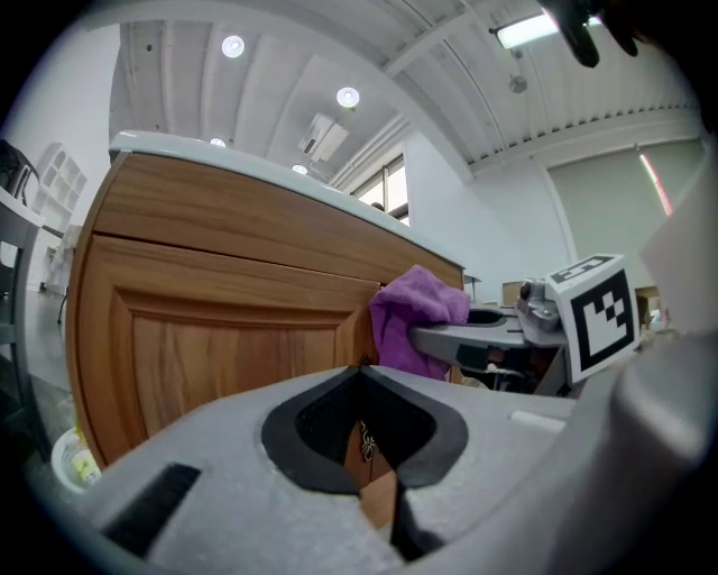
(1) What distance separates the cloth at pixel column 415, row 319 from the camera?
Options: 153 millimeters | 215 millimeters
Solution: 153 millimeters
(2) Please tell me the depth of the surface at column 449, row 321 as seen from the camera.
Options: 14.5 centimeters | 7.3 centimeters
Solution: 14.5 centimeters
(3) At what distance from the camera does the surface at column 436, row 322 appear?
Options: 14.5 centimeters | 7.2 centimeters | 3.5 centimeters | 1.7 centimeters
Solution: 14.5 centimeters
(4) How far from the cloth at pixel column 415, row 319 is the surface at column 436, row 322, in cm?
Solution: 2.0 centimeters.
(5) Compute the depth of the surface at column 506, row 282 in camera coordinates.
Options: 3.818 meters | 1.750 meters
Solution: 1.750 meters
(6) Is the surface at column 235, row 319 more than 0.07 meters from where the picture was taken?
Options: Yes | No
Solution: Yes
